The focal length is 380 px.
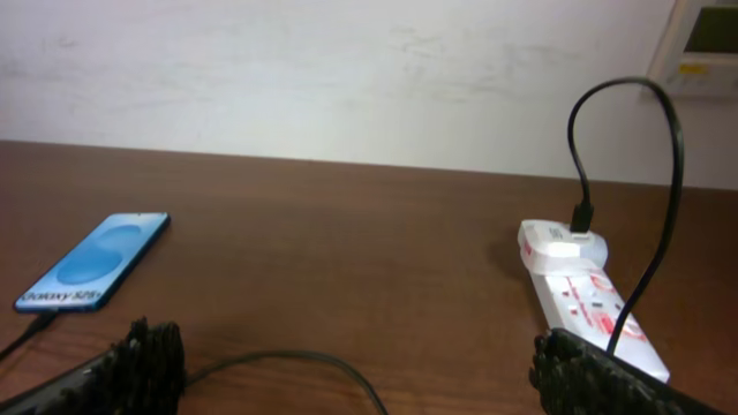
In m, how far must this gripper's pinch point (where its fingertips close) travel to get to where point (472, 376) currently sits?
0.224

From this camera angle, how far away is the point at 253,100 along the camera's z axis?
601mm

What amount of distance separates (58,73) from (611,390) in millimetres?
815

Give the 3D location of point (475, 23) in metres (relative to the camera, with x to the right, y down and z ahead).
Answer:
(0.152, -0.252, 0.514)

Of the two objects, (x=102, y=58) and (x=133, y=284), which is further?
(x=102, y=58)

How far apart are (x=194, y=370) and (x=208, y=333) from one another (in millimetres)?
36

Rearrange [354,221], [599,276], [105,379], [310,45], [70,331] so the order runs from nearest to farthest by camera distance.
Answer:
1. [105,379]
2. [70,331]
3. [599,276]
4. [354,221]
5. [310,45]

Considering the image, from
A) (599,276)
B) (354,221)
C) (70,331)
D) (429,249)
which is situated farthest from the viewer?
(354,221)

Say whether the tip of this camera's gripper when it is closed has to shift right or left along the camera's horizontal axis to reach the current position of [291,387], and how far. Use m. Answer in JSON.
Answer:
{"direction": "left", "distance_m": 0.054}

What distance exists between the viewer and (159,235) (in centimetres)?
43.2

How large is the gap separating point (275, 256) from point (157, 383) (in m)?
0.326

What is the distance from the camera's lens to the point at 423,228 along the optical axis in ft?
1.518

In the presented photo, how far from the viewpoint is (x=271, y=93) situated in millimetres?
593

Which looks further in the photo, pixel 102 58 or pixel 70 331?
pixel 102 58

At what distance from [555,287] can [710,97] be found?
0.437 meters

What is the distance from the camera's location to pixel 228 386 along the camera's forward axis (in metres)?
0.268

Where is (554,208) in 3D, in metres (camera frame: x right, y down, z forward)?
(0.262, 0.003, 0.518)

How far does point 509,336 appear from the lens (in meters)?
0.316

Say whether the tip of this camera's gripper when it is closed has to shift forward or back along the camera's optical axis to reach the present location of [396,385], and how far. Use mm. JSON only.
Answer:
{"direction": "forward", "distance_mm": 178}

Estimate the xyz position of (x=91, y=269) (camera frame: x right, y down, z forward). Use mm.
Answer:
(-269, 62, 364)

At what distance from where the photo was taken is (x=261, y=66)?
22.57 inches

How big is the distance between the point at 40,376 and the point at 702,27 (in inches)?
31.17

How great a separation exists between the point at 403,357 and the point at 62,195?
0.517 metres

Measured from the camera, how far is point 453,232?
45.7 cm

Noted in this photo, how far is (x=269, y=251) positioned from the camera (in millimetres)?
411

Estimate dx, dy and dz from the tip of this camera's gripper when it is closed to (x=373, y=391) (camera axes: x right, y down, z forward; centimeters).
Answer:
(0.5, 9.8, 17.3)

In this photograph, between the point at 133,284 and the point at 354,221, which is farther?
the point at 354,221
